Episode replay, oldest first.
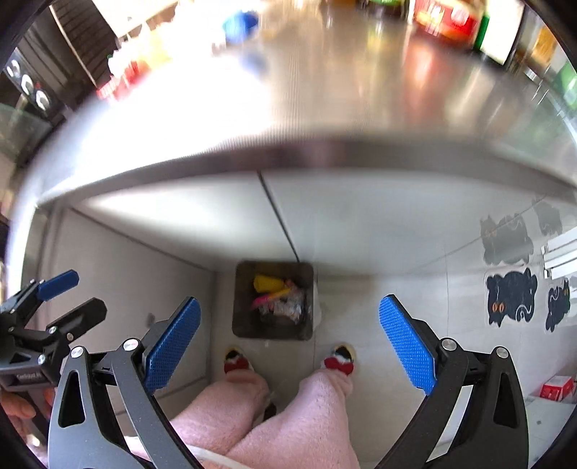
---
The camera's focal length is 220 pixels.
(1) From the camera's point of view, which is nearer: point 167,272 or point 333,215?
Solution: point 333,215
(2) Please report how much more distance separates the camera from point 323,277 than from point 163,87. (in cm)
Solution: 70.9 centimeters
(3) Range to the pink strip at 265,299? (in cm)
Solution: 63.9 centimeters
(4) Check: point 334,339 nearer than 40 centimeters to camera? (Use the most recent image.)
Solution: no
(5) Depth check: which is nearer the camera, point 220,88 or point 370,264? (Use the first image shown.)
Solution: point 220,88
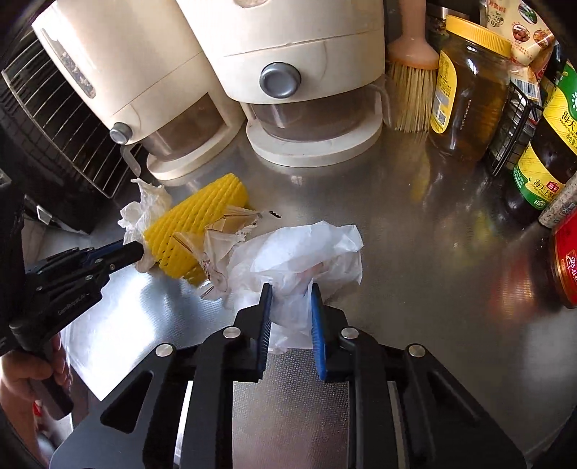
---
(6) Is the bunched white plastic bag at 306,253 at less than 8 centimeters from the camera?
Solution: no
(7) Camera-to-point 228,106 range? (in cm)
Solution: 22.1 centimeters
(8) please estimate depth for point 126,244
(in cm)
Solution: 16.0 centimeters
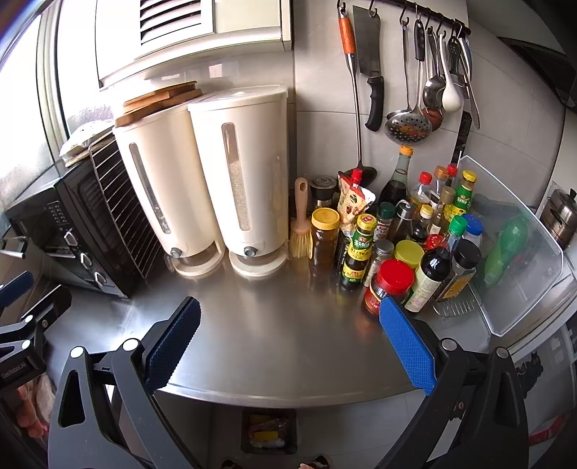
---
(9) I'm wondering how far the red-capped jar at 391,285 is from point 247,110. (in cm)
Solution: 36.6 centimeters
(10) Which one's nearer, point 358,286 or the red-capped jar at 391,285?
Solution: the red-capped jar at 391,285
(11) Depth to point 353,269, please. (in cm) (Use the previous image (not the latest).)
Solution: 11.7 centimeters
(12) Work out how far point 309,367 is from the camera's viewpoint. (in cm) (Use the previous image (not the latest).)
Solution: 12.5 centimeters
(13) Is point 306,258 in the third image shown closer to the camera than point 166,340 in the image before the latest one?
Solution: no
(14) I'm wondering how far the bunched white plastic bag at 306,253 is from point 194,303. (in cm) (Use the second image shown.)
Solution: 11.3 centimeters
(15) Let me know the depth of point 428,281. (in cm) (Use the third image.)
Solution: 34.3 centimeters
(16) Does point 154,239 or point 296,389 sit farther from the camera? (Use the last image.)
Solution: point 154,239
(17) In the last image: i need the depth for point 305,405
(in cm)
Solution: 30.3 centimeters
